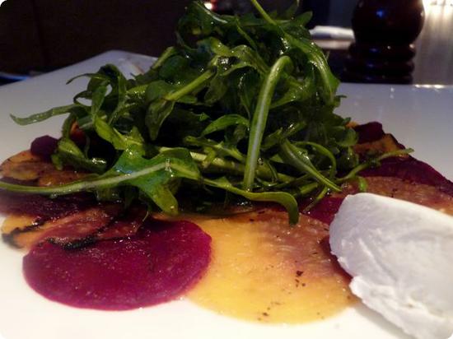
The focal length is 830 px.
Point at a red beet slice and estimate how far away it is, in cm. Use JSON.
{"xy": [122, 268], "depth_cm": 24.0}
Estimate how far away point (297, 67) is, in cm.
29.1
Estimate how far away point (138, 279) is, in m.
0.236
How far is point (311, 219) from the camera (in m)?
0.267
